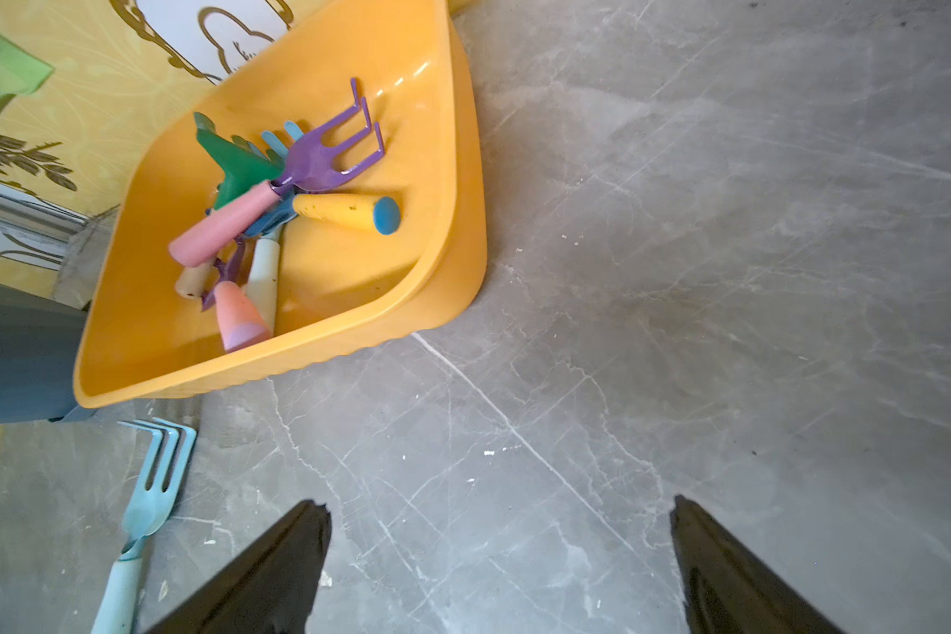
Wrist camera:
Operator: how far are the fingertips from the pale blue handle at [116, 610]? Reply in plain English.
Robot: 37.7 centimetres in a straight line.
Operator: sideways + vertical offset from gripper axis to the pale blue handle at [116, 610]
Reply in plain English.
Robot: Shift 28.6 centimetres to the left and 22.9 centimetres down.
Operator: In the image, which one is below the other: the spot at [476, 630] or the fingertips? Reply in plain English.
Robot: The spot at [476, 630] appears below the fingertips in the image.
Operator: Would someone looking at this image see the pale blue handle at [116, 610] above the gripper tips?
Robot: No.
